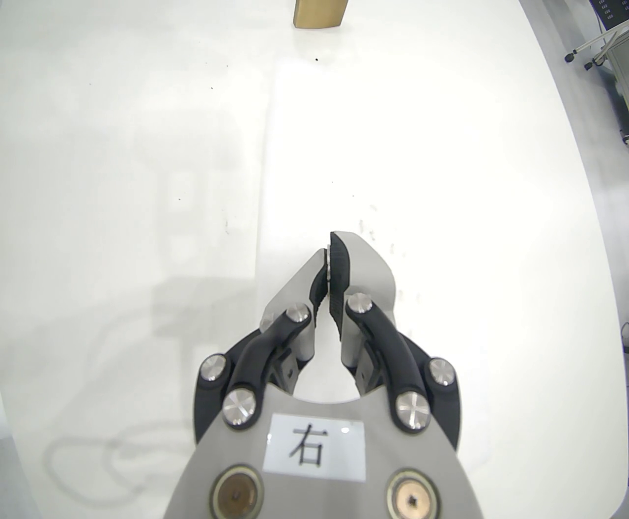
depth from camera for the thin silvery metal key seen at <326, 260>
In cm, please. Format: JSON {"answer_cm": 11.8}
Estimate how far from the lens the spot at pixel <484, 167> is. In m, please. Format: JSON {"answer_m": 0.217}
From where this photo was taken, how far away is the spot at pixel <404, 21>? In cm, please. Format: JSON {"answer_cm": 22.0}
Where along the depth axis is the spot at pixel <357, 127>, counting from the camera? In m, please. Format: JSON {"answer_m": 0.190}
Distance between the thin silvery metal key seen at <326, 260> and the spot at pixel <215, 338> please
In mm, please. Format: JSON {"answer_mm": 90}
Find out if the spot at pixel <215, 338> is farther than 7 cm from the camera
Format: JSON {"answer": true}
